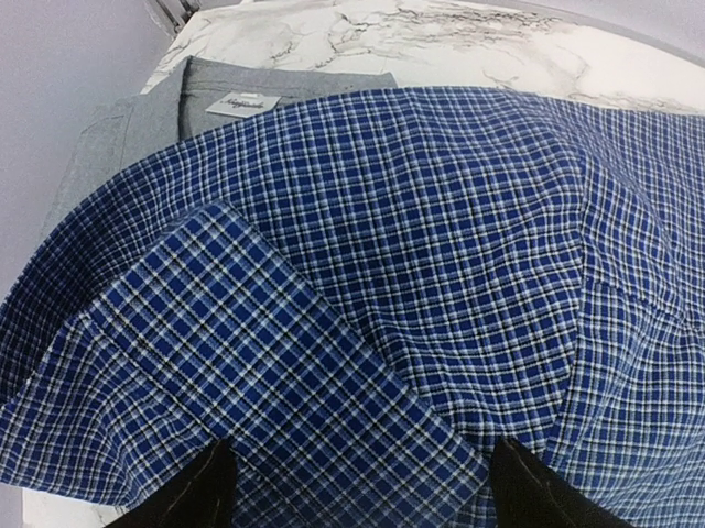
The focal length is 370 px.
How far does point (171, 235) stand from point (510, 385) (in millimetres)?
114

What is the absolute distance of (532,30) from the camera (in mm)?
186

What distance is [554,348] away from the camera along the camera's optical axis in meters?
0.107

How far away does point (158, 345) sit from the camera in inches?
3.66

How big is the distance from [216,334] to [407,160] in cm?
9.3

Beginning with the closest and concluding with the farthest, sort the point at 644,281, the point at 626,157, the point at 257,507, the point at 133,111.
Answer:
the point at 257,507 < the point at 644,281 < the point at 626,157 < the point at 133,111

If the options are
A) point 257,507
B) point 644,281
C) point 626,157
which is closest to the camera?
point 257,507

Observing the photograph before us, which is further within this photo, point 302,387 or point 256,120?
point 256,120

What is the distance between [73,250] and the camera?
0.123 metres

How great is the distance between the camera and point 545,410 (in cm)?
10.3

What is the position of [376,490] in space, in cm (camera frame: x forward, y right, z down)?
(8.9, 0.5, 5.9)

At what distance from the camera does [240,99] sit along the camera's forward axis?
168 millimetres

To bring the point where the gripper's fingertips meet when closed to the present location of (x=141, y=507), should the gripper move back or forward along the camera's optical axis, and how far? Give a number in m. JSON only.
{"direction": "back", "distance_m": 0.037}

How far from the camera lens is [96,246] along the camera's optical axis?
0.133 metres

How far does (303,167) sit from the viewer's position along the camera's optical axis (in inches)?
5.35

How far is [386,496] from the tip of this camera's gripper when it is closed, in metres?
0.011

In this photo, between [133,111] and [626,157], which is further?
[133,111]

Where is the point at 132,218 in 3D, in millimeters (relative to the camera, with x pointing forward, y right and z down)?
(136, -96, -22)

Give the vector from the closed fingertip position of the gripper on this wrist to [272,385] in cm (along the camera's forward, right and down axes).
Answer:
(0.3, -2.5, -2.2)

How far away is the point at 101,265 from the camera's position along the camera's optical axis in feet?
0.449

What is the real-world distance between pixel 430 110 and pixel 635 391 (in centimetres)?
13.9

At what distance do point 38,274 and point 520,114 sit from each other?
211mm

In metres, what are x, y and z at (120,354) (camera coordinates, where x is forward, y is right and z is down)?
(0.089, -0.068, 0.024)

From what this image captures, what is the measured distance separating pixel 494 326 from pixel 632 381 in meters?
0.061

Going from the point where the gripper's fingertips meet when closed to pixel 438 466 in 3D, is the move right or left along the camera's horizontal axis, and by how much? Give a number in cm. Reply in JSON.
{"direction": "right", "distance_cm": 2.0}
